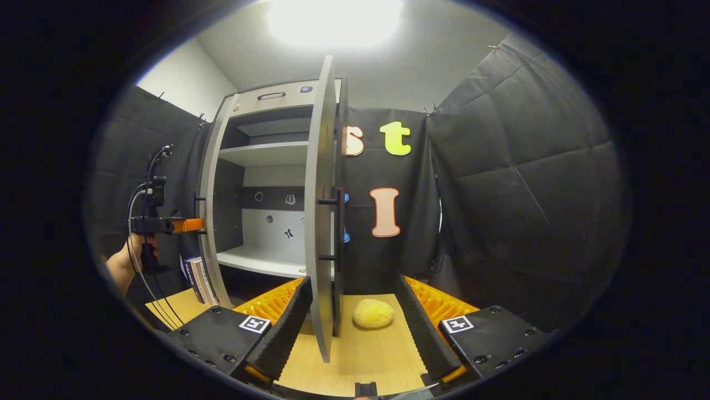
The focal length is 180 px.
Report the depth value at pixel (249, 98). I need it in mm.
About 458 millimetres.

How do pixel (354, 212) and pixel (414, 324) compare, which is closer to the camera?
Pixel (414, 324) is nearer.

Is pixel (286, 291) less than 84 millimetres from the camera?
no

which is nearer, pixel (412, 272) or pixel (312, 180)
Pixel (312, 180) is the nearer one.

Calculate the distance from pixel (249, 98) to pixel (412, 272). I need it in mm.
roughly 1294 millimetres

